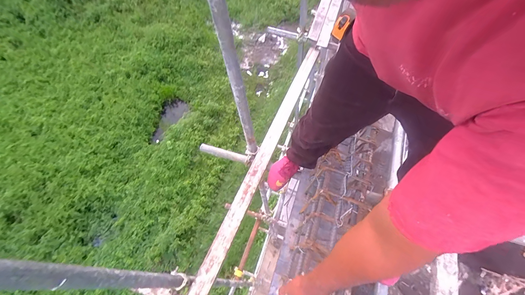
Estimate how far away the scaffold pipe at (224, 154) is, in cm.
134.9
